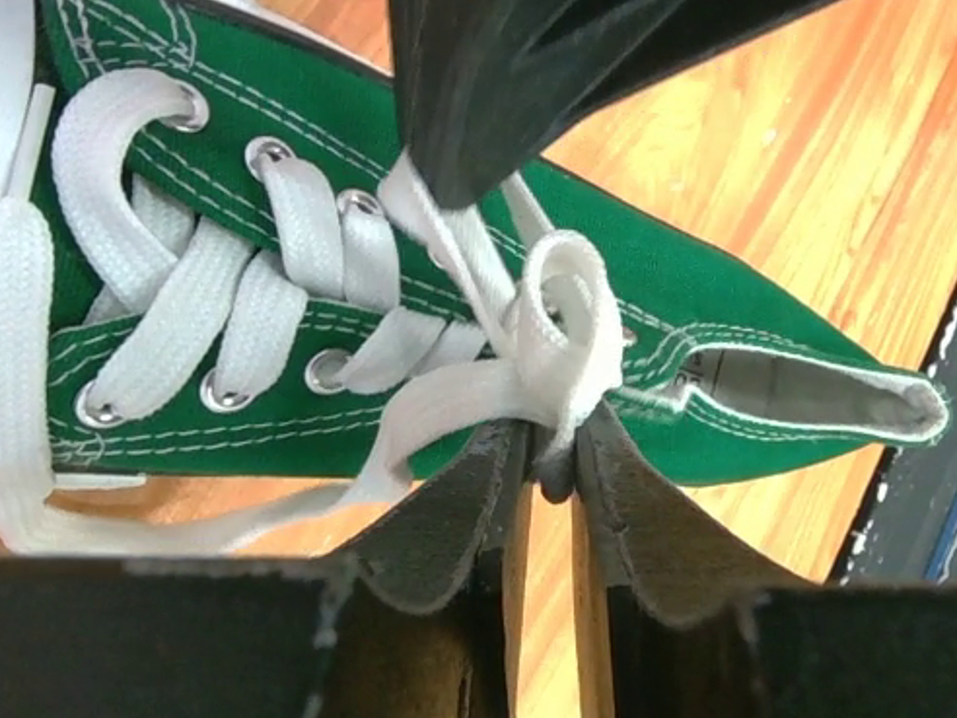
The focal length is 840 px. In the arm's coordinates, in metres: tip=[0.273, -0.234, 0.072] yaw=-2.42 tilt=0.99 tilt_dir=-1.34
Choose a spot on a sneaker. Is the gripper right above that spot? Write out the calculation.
Sneaker: at (100, 261)
Where the gripper would land: (391, 364)
Gap right in the picture ≈ -0.069 m
Gap up in the picture ≈ 0.025 m
Picture right, in the arm's axes = (cos(yaw), sin(yaw)) = (cos(-2.42), sin(-2.42)) = (-0.751, -0.661)
Picture up, in the arm's axes = (-sin(yaw), cos(yaw)) = (0.661, -0.751)
Move = gap right · picture right + gap up · picture up = -0.069 · (-0.751, -0.661) + 0.025 · (0.661, -0.751) = (0.068, 0.027) m
Goal = tip + move = (0.273, -0.234) + (0.068, 0.027) = (0.341, -0.207) m
Distance to move = √(0.068² + 0.027²) = 0.073 m
Lined up (within 0.02 m)? 0.073 ≥ 0.02, so no
